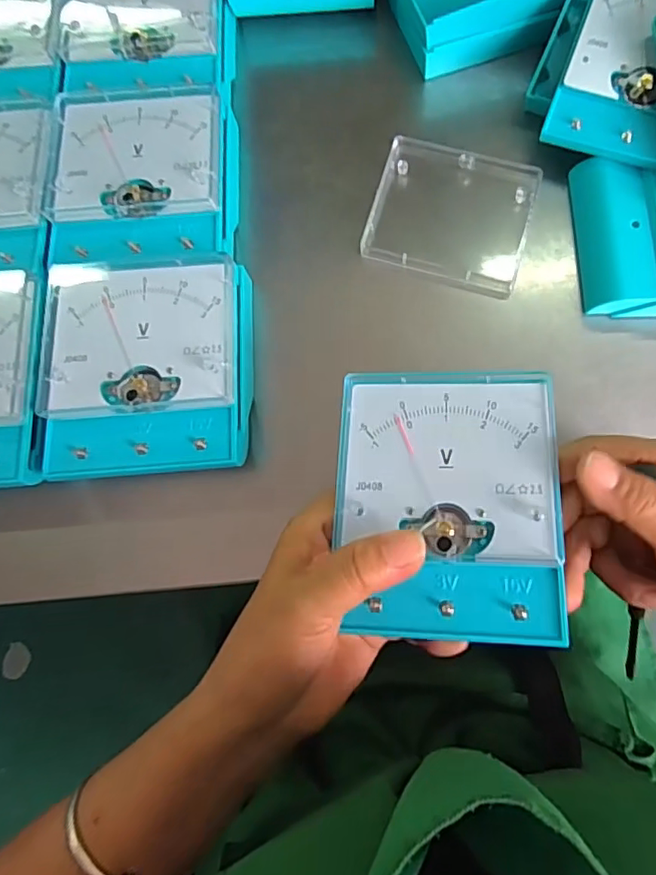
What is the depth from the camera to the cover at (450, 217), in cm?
35.0
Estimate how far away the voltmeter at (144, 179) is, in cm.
33.9
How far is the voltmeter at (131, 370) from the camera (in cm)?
30.8
